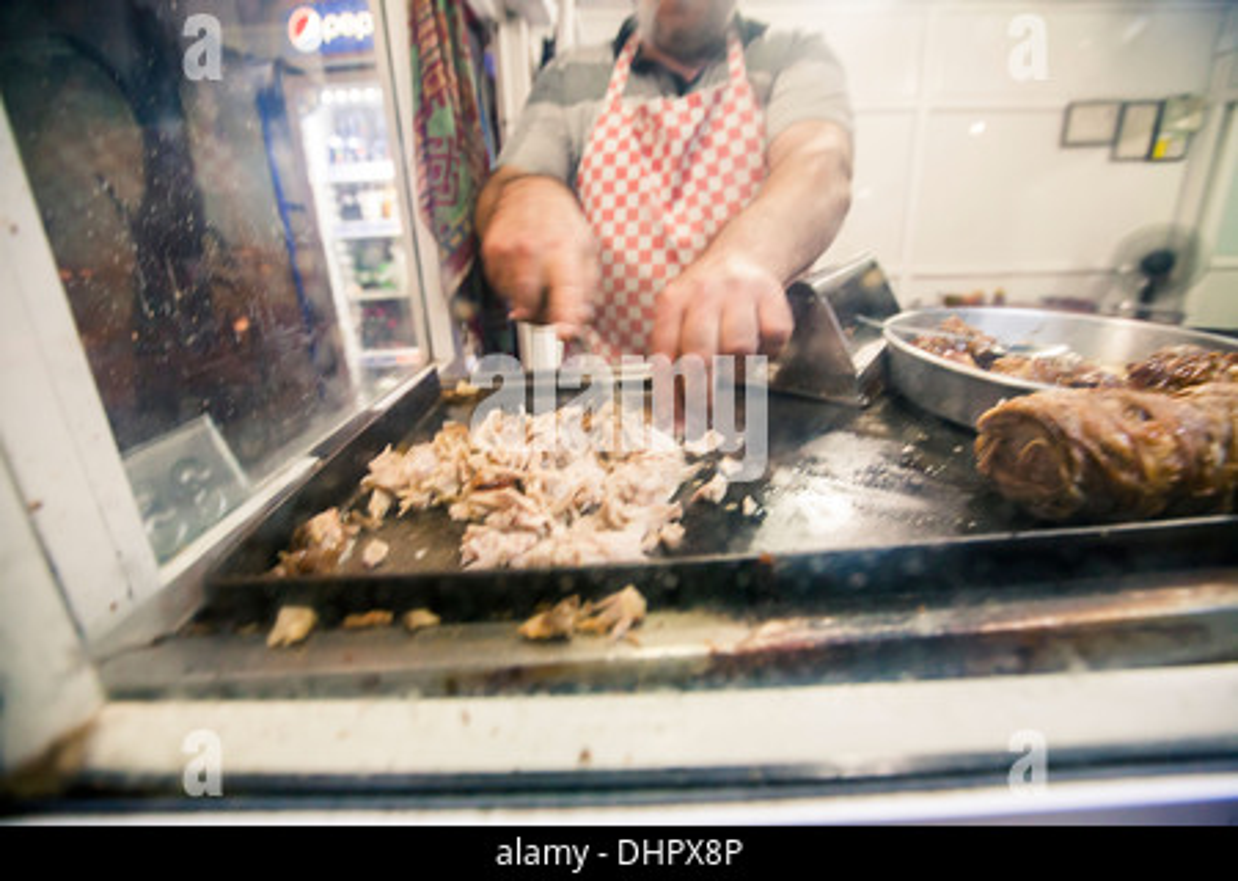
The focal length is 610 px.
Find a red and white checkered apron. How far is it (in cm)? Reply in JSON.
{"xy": [664, 191], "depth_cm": 85.4}
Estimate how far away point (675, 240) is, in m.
0.827
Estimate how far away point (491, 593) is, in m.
0.386
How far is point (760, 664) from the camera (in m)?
0.360
